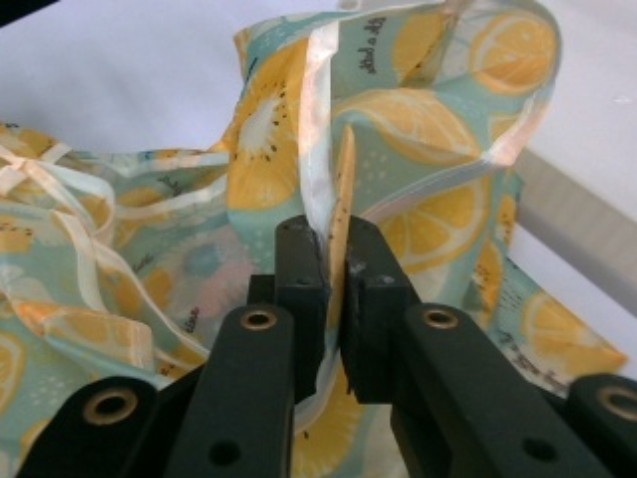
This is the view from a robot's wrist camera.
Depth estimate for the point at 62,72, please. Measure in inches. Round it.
around 14 inches
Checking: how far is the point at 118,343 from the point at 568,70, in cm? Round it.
around 31 centimetres
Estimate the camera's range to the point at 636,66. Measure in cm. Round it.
around 28 centimetres
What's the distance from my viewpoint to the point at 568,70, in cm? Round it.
around 29 centimetres
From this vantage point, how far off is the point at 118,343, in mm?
around 170 millimetres
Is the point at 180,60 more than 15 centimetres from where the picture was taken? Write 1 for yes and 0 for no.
1
